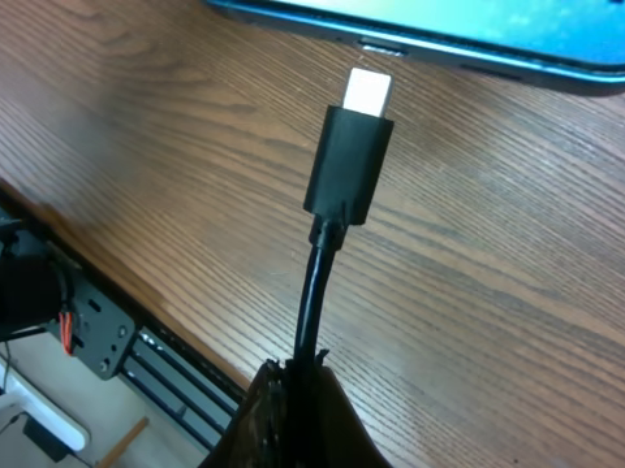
Input: the depth at the surface at [491, 238]?
[A] 7.4 inches [B] 11.2 inches
Output: [B]
Input: Could you estimate how much farther the surface at [238, 332] is from the camera than the surface at [378, 64]?
[A] 0.6 inches [B] 2.1 inches [C] 1.1 inches [D] 0.3 inches
Output: [B]
Input: Between the surface at [496, 87] and the surface at [121, 173], how far is it?
[A] 20.3 inches [B] 12.3 inches [C] 33.5 inches [D] 7.5 inches
Output: [B]
Input: How long would a straight line from the surface at [378, 64] to the surface at [496, 307] be?
[A] 7.4 inches [B] 3.4 inches [C] 15.9 inches
Output: [A]
Input: How far back from the lens is the surface at [496, 87]?
[A] 10.9 inches [B] 23.9 inches
Output: [A]
